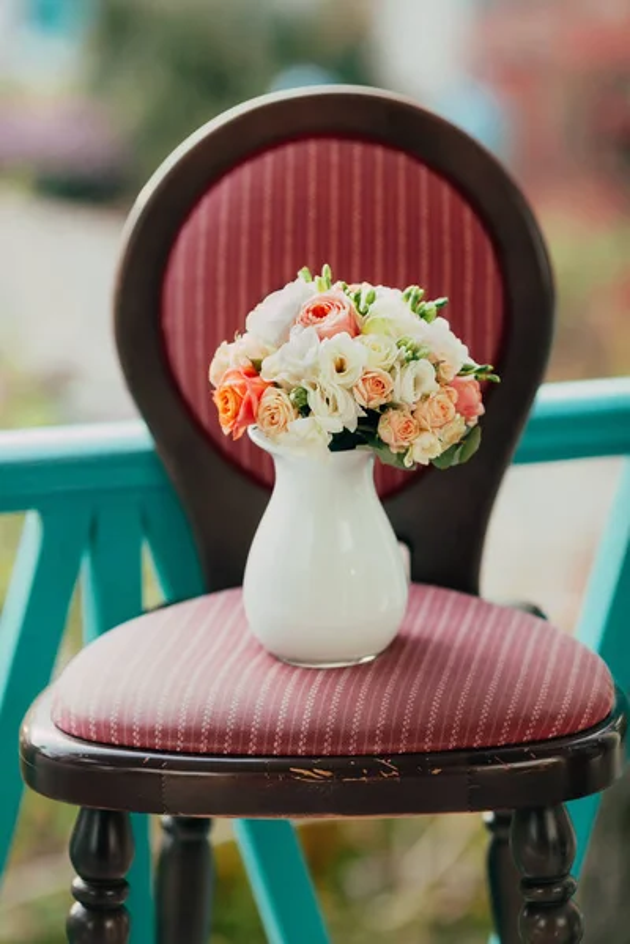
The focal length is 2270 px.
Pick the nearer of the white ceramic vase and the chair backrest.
white ceramic vase
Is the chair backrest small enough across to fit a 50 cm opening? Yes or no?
yes
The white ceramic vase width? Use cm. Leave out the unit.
12
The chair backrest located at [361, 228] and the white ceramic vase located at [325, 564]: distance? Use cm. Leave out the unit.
40
